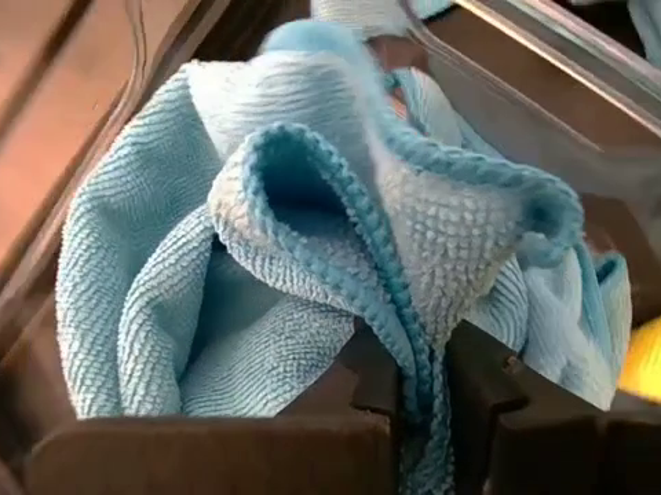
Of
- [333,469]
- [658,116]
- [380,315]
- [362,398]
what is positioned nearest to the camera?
[333,469]

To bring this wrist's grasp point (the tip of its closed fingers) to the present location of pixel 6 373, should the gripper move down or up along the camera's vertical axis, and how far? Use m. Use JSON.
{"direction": "down", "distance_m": 0.050}

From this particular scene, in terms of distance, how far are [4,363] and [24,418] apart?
3.2 centimetres

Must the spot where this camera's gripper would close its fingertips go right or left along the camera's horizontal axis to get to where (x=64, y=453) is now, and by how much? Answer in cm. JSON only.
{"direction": "left", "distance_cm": 4.0}

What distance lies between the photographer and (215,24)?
19.9cm

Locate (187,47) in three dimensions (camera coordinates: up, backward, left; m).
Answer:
(0.089, -0.203, 0.062)

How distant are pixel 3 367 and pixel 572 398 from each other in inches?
11.74

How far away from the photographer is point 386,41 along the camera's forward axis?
188mm

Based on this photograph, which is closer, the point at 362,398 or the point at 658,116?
the point at 362,398

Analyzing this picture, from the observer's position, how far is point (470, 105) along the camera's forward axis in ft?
0.583

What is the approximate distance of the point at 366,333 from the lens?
8.6 cm

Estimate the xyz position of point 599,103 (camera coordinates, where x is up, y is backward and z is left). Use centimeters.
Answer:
(5.5, -16.1, -10.2)

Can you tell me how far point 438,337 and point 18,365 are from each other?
26.7 centimetres

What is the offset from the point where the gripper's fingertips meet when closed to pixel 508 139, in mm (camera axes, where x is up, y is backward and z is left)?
(63, -65, -52)

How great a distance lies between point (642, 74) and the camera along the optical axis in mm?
155

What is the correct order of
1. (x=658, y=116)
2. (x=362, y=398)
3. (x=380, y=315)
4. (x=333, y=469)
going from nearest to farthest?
(x=333, y=469)
(x=362, y=398)
(x=380, y=315)
(x=658, y=116)

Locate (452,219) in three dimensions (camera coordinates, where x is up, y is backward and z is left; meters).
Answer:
(0.005, -0.082, -0.023)

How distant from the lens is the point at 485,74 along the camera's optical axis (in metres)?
0.176

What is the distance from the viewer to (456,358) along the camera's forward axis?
2.93 inches

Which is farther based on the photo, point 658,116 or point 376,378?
point 658,116

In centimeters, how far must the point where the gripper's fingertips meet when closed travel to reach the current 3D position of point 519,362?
4.0

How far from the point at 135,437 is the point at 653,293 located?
180 millimetres

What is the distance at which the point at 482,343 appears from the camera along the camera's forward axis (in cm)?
7.8

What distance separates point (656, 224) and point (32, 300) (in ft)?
0.960

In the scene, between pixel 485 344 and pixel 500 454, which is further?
pixel 485 344

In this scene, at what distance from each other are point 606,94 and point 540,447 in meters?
0.164

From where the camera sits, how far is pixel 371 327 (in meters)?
0.086
